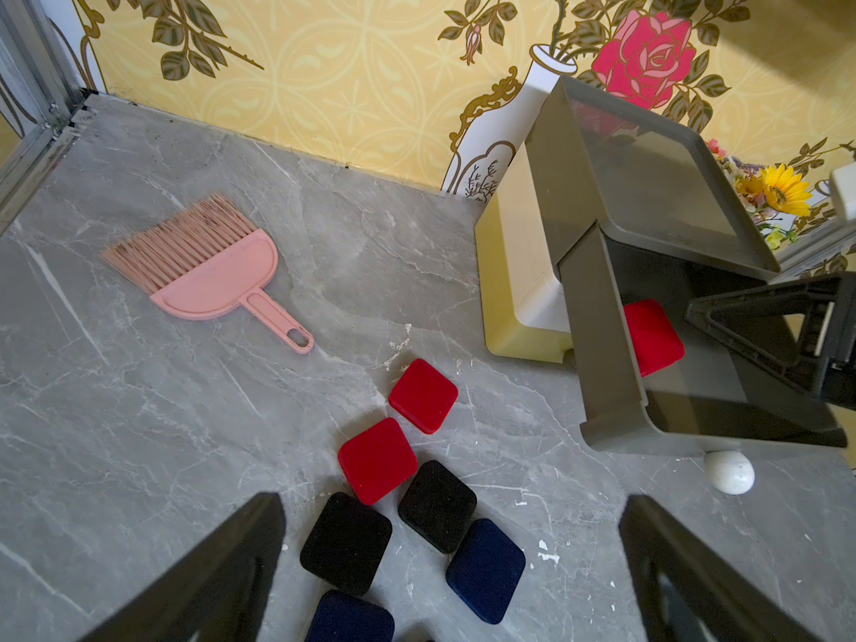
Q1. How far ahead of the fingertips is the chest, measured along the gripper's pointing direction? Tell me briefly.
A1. Something like 0.300m.

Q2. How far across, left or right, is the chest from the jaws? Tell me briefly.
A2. For the chest: 0.078m to the right.

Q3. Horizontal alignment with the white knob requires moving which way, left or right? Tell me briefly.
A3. Right, no doubt.

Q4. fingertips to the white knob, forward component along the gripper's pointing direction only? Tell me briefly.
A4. Approximately 0.109m.

